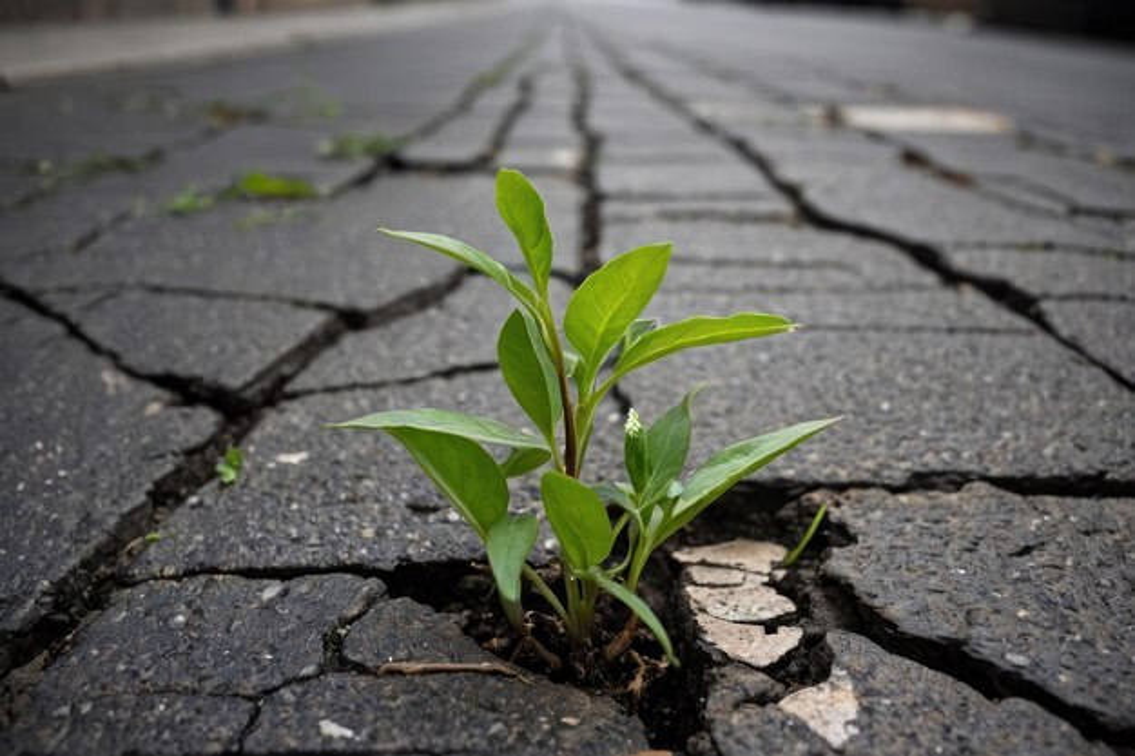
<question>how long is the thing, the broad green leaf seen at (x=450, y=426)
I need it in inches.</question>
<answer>It's about 2.7 inches long.</answer>
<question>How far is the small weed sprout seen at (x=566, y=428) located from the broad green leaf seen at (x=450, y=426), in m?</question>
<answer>Just about 0.042 meters.</answer>
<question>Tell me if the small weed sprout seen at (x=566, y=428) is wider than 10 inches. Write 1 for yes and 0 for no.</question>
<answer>0</answer>
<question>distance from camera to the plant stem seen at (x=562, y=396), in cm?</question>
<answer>Roughly 41.0 centimeters from the viewpoint.</answer>
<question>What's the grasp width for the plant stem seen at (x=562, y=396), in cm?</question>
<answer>I'd say 0.3 centimeters.</answer>
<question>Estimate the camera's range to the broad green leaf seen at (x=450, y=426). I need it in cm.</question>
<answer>Around 38.7 centimeters.</answer>
